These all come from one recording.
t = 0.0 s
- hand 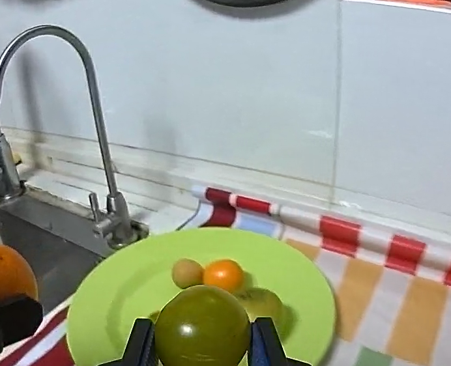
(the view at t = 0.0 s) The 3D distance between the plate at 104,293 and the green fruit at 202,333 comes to two hundred sixty-four millimetres.
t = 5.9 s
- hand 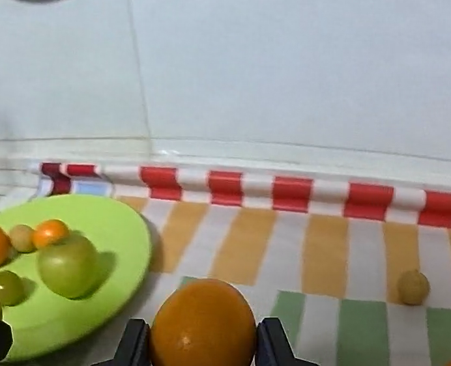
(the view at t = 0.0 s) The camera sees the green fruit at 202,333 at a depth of one hundred four millimetres.
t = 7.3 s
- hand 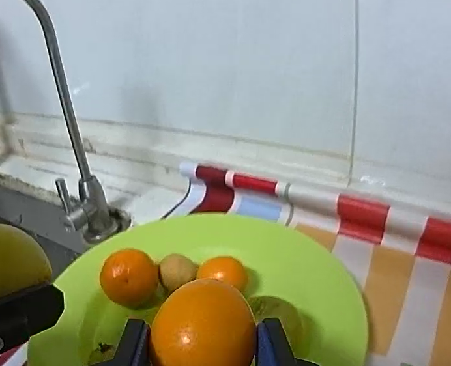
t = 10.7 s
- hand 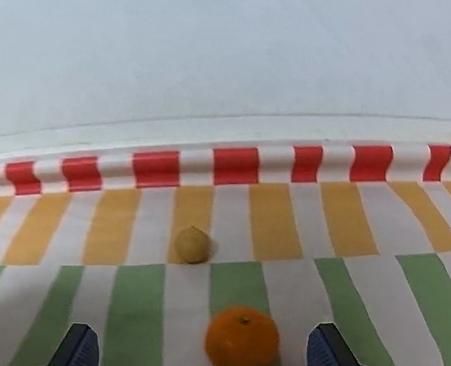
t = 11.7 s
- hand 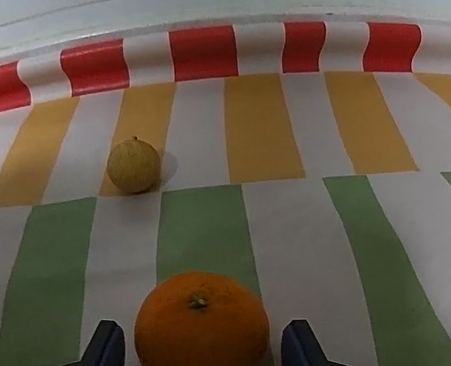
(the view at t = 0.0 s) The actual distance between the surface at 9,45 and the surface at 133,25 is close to one hundred ninety-two millimetres.
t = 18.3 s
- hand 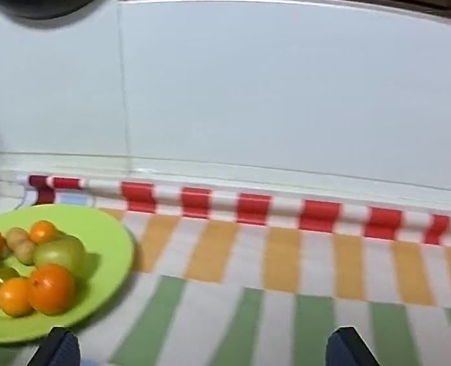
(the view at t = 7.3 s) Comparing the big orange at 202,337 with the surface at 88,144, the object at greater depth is the surface at 88,144.
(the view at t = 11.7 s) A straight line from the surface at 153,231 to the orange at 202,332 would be seventy-nine millimetres long.
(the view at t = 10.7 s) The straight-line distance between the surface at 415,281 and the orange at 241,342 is one hundred fifty-six millimetres.
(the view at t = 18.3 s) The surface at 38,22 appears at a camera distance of four hundred twenty-three millimetres.
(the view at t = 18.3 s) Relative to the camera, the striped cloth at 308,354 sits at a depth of two hundred ninety-one millimetres.
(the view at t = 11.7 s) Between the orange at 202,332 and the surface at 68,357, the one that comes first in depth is the orange at 202,332.
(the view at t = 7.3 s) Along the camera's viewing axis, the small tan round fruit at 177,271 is two hundred seventy-six millimetres out.
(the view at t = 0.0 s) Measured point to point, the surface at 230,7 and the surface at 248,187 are one hundred ninety-eight millimetres apart.
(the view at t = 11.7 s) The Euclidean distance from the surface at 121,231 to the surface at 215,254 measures forty-six millimetres.
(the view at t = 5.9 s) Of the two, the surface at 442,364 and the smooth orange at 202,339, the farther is the surface at 442,364.
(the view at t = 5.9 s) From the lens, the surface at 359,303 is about two hundred eighty-six millimetres away.
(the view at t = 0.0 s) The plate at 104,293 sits three hundred forty-one millimetres from the camera.
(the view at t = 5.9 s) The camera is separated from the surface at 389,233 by three hundred fifty-nine millimetres.
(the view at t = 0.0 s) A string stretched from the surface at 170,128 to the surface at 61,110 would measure two hundred twenty-three millimetres.
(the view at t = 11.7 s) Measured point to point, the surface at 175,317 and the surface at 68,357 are fifty-eight millimetres apart.
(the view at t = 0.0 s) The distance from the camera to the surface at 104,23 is four hundred seventy-four millimetres.
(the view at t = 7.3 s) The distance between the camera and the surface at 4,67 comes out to five hundred fifteen millimetres.
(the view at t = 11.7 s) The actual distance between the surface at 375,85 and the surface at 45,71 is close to two hundred thirty-two millimetres.
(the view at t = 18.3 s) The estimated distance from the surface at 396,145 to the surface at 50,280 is three hundred seventy-three millimetres.
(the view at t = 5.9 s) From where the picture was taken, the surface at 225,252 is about three hundred fifty millimetres away.
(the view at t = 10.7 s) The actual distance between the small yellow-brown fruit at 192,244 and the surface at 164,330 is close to seventy millimetres.
